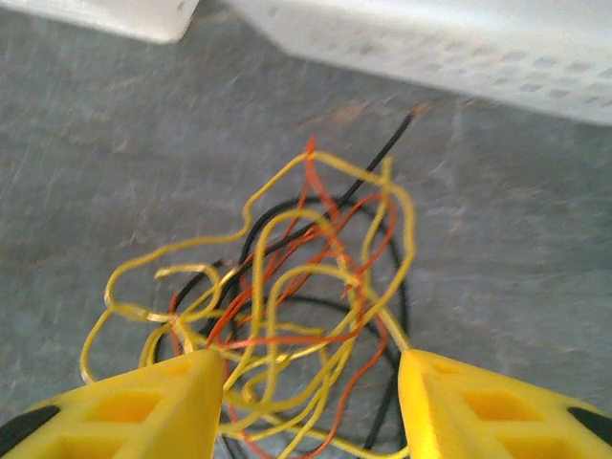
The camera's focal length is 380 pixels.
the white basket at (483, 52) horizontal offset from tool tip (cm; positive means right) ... 6.4
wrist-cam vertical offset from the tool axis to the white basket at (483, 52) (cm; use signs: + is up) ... 7.0
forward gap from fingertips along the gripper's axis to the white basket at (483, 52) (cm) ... 8.3
